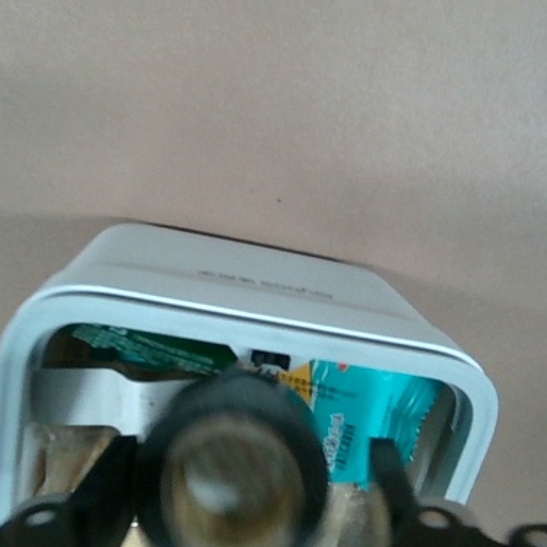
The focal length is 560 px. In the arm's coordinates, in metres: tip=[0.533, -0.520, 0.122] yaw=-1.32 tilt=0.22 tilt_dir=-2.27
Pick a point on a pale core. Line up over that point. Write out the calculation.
Pale core: pixel (232, 473)
Going straight down, the gripper lands at: (252, 487)
Offset right in the image ≈ -0.005 m
Offset up in the image ≈ 0.016 m
Image right, in the arm's axes = (cos(yaw), sin(yaw)) = (cos(-1.32), sin(-1.32)) = (0.248, -0.969)
Image up, in the arm's axes = (-sin(yaw), cos(yaw)) = (0.969, 0.248)
Move = offset right × image right + offset up × image up = -0.005 × (0.248, -0.969) + 0.016 × (0.969, 0.248) = (0.014, 0.009) m
Target = tip + move = (0.533, -0.520) + (0.014, 0.009) = (0.547, -0.511) m
Distance to move = √(0.014² + 0.009²) = 0.017 m
Lined up before the move (within 0.02 m)? 0.017 < 0.02, so yes
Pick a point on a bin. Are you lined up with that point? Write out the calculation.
Bin: pixel (238, 301)
Going straight down, the gripper lands at: (252, 487)
Offset right in the image ≈ 0.000 m
Offset up in the image ≈ 0.052 m
Image right, in the arm's axes = (cos(yaw), sin(yaw)) = (cos(-1.32), sin(-1.32)) = (0.248, -0.969)
Image up, in the arm's axes = (-sin(yaw), cos(yaw)) = (0.969, 0.248)
Move = offset right × image right + offset up × image up = 0.000 × (0.248, -0.969) + 0.052 × (0.969, 0.248) = (0.050, 0.013) m
Target = tip + move = (0.533, -0.520) + (0.050, 0.013) = (0.583, -0.507) m
Distance to move = √(0.050² + 0.013²) = 0.052 m
Lined up (within 0.02 m)? 0.052 ≥ 0.02, so no
